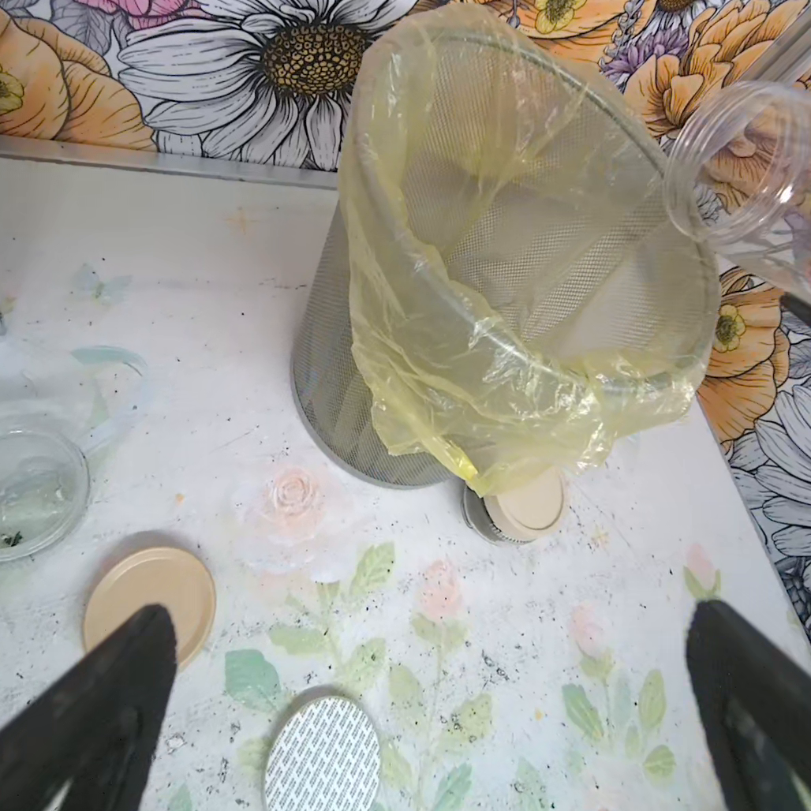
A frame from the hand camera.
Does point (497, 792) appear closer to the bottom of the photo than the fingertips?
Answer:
Yes.
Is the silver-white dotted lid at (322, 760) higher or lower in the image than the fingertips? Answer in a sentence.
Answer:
The silver-white dotted lid at (322, 760) is lower in the image.
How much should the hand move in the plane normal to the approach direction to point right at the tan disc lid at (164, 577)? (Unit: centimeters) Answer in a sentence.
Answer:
To center the tan disc lid at (164, 577) on the tool axis, the gripper moves 19.3 cm left and 22.1 cm down.
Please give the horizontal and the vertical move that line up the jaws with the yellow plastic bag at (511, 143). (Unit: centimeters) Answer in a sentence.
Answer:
You point straight at the yellow plastic bag at (511, 143) after moving 5.2 cm right and 3.2 cm up.
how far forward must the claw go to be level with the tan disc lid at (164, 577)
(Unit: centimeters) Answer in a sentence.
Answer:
For the fingertips to be even with the tan disc lid at (164, 577), the arm must advance 19.9 cm.
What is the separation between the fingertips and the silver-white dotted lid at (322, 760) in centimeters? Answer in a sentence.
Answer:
From the end effector fingertips to the silver-white dotted lid at (322, 760) it is 36.3 cm.
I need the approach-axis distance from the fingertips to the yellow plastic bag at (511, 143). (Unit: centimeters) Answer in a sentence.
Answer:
Looking down the gripper's axis, the fingertips are behind the yellow plastic bag at (511, 143) by 33.9 cm.
